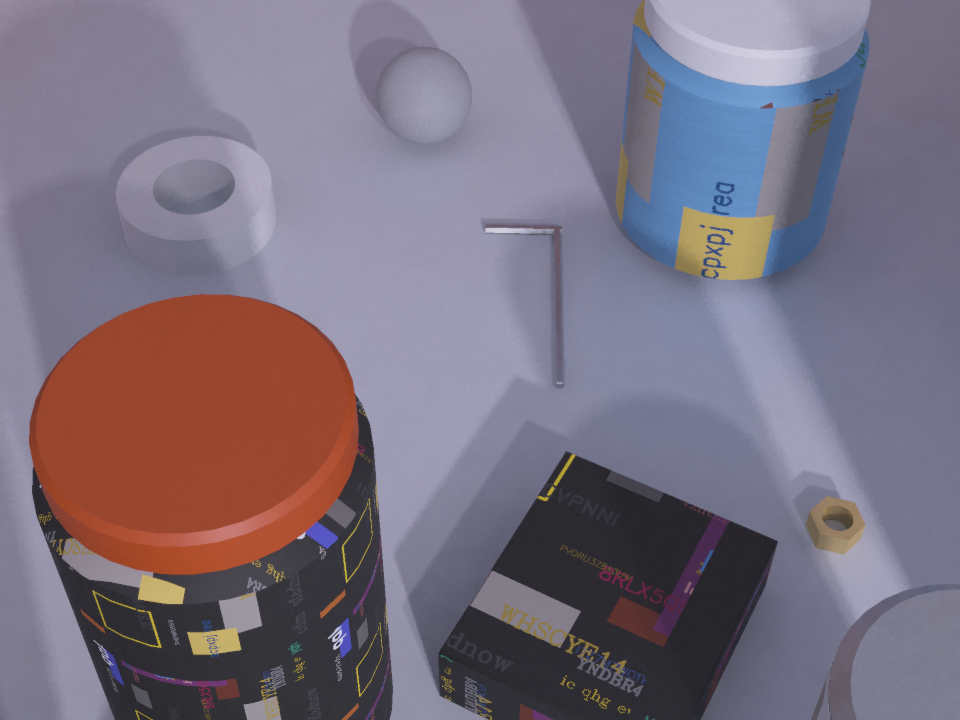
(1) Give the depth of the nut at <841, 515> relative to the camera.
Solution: Somewhere near 494 millimeters.
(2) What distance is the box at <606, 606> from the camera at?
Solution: I'd say 443 millimeters.
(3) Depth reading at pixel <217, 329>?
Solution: About 357 millimeters.
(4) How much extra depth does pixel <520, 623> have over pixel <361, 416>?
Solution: It's 77 millimeters farther away.
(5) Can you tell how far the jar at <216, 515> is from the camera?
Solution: 321 millimeters.
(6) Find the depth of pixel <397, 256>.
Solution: It's about 579 millimeters away.
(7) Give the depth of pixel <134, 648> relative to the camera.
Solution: Around 350 millimeters.
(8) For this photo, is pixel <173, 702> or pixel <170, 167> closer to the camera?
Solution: Pixel <173, 702> is closer to the camera.
